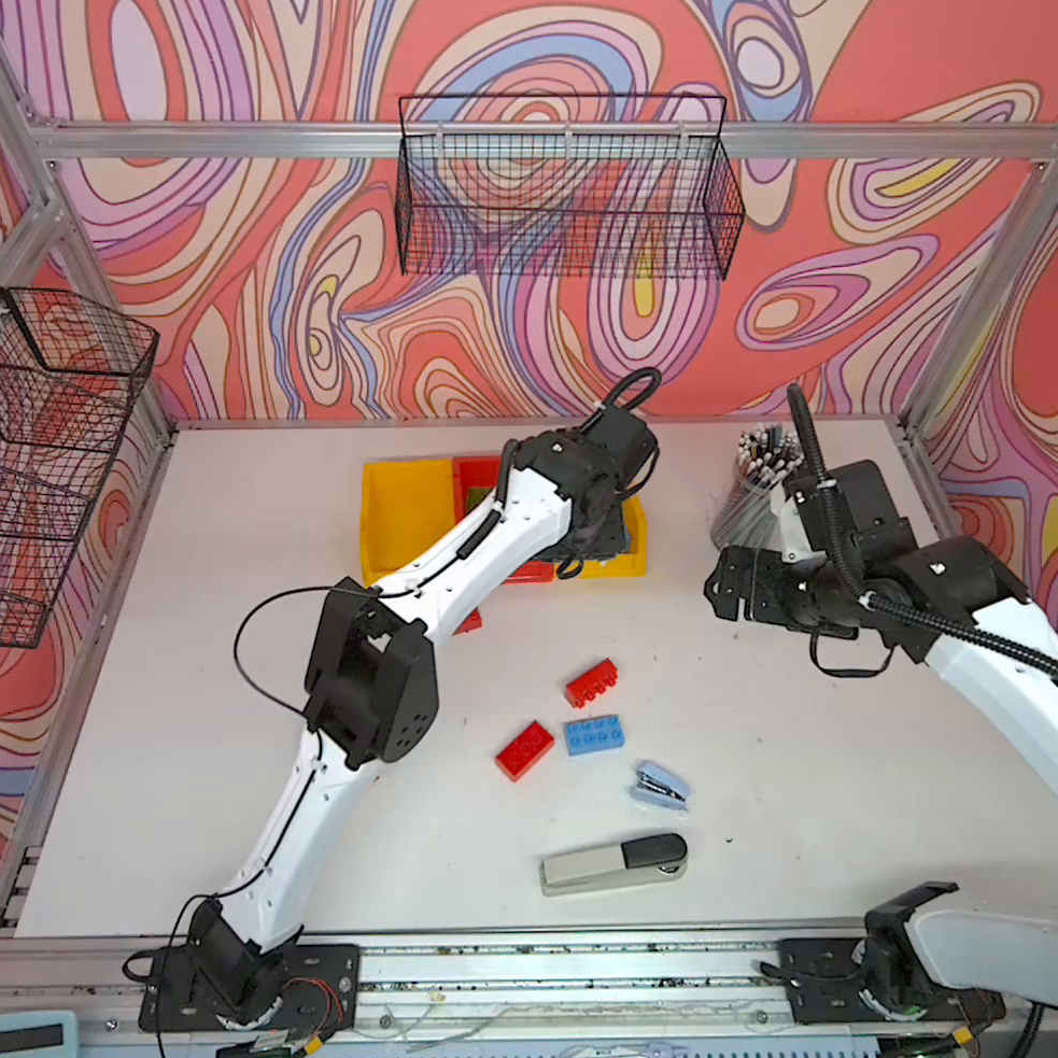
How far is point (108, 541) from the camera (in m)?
1.124
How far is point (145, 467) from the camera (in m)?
1.244
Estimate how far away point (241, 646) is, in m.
0.584
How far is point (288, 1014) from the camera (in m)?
0.726
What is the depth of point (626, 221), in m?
1.049
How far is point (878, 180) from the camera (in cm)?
100.0
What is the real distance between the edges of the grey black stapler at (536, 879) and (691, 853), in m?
0.157
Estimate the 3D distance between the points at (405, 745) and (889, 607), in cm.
36.9
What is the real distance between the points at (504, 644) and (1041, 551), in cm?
68.7
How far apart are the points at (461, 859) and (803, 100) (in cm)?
94.4
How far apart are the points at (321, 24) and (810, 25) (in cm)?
53.7
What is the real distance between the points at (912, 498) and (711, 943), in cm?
71.2
